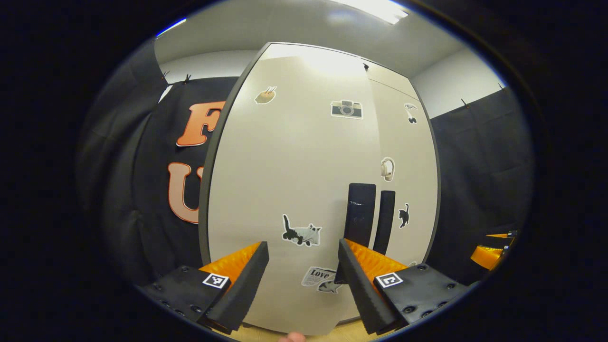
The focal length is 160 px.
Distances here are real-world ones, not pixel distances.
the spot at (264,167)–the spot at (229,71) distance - 1187 millimeters.
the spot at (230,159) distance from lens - 257 millimeters.
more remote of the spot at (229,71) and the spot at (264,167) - The spot at (229,71).
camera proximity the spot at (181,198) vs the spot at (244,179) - The spot at (244,179).
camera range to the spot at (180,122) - 696 millimeters.
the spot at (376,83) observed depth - 347 millimeters.
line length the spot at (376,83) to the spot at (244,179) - 469 millimeters.
